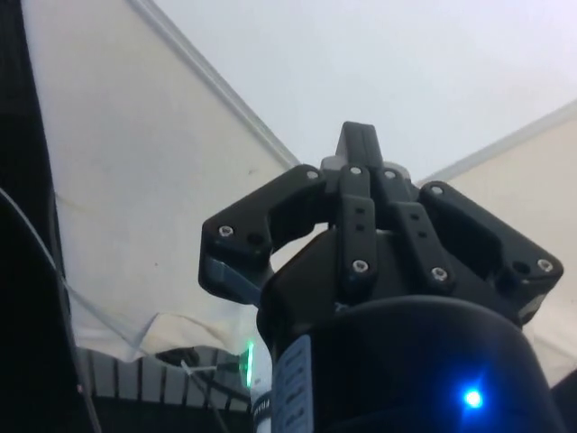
Prompt: Is pixel (187, 108) nearer to the point the photo was taken from than pixel (257, 407)?
Response: Yep

Prompt: How far off is pixel (17, 72) from whoever took this picture, in centimeters?
Response: 54.8 cm

Prompt: Where along the depth axis is pixel (185, 172), counting from the camera, in centimeters?
Response: 62.9 cm

